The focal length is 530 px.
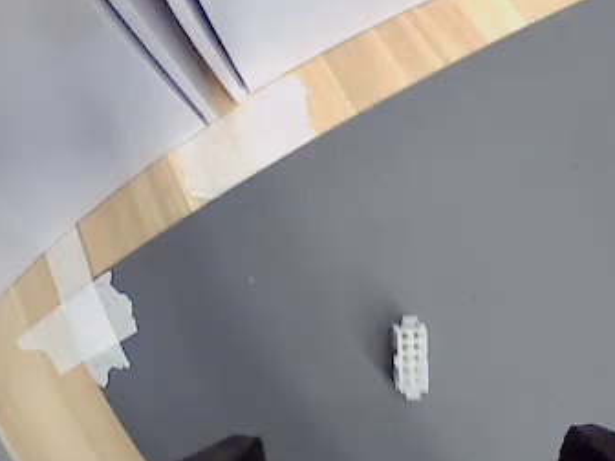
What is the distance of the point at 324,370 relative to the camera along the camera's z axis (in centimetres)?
19.6

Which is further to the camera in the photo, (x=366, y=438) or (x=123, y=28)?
(x=366, y=438)

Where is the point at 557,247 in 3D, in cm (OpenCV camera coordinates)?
(9.8, 0.9, 19.0)

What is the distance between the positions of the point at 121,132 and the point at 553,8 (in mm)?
199

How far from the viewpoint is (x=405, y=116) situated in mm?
205

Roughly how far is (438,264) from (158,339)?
0.124 m

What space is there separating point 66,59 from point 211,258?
113mm

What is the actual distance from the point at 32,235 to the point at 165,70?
111 mm

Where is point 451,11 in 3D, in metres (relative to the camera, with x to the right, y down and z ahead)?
(0.061, -0.097, 0.209)

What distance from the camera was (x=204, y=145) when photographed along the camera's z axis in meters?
0.215

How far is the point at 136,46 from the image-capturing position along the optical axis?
0.133m

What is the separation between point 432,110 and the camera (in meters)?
0.204

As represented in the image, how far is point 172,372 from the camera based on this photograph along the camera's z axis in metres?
0.204

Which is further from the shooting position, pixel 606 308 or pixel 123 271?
pixel 123 271

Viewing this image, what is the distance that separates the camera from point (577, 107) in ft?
0.642

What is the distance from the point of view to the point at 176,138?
0.208 meters

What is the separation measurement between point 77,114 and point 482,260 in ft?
0.529

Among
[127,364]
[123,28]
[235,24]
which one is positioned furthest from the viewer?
[127,364]

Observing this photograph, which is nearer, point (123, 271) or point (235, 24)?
point (235, 24)

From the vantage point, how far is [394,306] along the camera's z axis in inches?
7.70

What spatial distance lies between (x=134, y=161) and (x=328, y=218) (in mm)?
87

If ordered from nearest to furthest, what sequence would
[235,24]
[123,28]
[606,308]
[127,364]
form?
1. [123,28]
2. [235,24]
3. [606,308]
4. [127,364]

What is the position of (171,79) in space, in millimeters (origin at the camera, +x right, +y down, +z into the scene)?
(-49, -50, 164)
